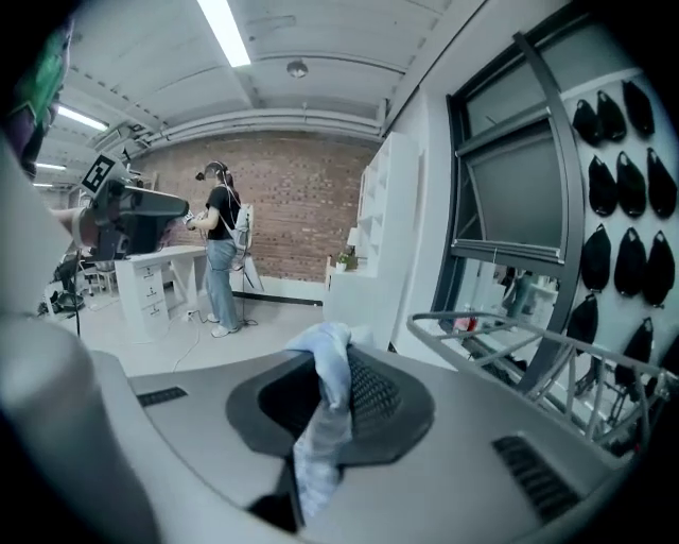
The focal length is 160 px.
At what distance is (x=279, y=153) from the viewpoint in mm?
1953

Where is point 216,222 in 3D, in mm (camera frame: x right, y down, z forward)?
(-977, -357, 1116)

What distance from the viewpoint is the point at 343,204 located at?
216.7 centimetres

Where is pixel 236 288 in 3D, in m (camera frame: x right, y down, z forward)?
(-1.533, 0.340, 2.215)

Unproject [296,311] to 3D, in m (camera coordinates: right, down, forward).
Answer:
(-0.540, 0.617, 2.098)

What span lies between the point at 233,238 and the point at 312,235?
1.119 meters

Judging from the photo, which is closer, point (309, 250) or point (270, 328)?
point (270, 328)

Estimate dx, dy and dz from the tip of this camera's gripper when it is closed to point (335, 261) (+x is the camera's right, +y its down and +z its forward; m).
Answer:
(0.002, -0.091, 1.276)

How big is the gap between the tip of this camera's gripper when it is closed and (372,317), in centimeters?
126.3

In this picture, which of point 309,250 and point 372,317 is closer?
point 372,317

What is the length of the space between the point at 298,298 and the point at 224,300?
3.742 feet

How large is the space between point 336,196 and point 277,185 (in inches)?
33.54

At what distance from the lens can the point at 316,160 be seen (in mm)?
2020

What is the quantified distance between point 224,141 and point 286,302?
2.712m

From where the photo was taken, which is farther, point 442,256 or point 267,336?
point 267,336

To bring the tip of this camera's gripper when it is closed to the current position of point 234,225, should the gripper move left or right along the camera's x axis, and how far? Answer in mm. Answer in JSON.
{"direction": "left", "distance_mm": 897}

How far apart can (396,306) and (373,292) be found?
0.247 meters

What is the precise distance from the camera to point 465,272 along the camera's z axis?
1.220 m

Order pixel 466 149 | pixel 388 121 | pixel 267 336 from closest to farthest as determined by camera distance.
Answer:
pixel 466 149, pixel 267 336, pixel 388 121

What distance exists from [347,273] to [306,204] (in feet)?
4.540

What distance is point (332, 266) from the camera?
4.696ft

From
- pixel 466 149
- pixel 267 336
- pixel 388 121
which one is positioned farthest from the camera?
pixel 388 121

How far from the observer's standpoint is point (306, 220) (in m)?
2.171

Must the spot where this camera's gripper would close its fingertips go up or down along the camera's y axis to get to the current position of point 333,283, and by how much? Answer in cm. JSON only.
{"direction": "down", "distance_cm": 7.3}

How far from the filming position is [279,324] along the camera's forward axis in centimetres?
173.7

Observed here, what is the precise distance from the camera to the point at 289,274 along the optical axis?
7.537 feet

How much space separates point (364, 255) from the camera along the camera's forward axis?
203.4cm
